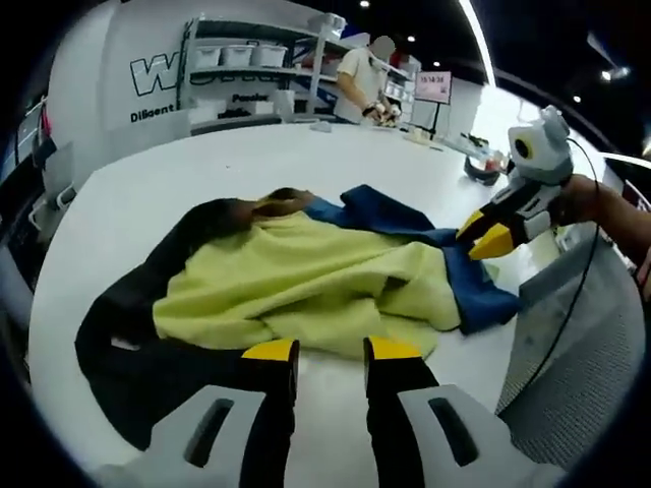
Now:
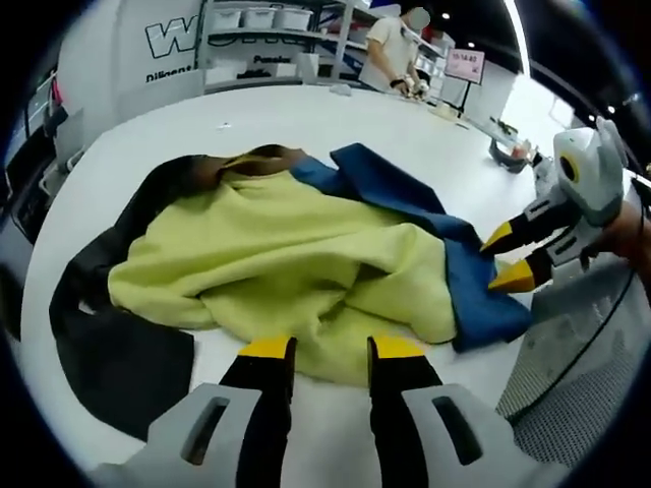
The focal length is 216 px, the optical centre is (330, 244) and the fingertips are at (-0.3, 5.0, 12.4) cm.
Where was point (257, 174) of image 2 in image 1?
[277, 215]
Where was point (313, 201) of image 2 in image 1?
[335, 234]
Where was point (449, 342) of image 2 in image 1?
[456, 328]
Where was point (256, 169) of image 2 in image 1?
[276, 210]
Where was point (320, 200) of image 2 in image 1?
[341, 233]
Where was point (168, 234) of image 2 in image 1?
[209, 269]
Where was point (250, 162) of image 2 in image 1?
[270, 204]
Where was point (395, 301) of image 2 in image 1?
[414, 303]
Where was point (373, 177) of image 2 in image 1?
[379, 211]
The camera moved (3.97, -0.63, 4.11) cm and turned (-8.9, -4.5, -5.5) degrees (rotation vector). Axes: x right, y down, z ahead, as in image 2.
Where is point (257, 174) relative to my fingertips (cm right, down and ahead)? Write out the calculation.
In image 1: (277, 215)
Lens distortion: too large to triangulate
Estimated depth ≈ 22.6 cm
Right of the camera ≈ -8.2 cm
Down from the camera ≈ -7.9 cm
Offset = (right, down, depth) − fingertips = (-8.2, -7.9, 22.6) − (-0.3, 5.0, 12.4) = (-7.9, -12.9, 10.2) cm
Between the fingers? no
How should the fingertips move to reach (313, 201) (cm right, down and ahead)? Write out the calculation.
In image 1: (335, 234)
Lens distortion: small
With the camera's turn undone = (335, 234) rotated by (8.9, 4.5, 5.5) degrees = (355, 201)
Shift in x = 355 − 313 = 42 px
Pixels from centre = 355 − 330 = 25 px
Depth = (focal length × move right − pixels from centre × move ahead) ÷ shift = (216 × 3.97 − 25 × 4.11) ÷ 42 = (857.52 − 102.75) ÷ 42 = 754.77 ÷ 42 = 18.0 cm
Right of the camera = (x − centre x) × depth ÷ focal length = (313 − 330) × 18.0 ÷ 216 = -1.4 cm
Down from the camera = (y − centre y) × depth ÷ focal length = (201 − 244) × 18.0 ÷ 216 = -3.6 cm
Offset = (right, down, depth) − fingertips = (-1.4, -3.6, 18.0) − (-0.3, 5.0, 12.4) = (-1.1, -8.6, 5.6) cm
Between the fingers? no
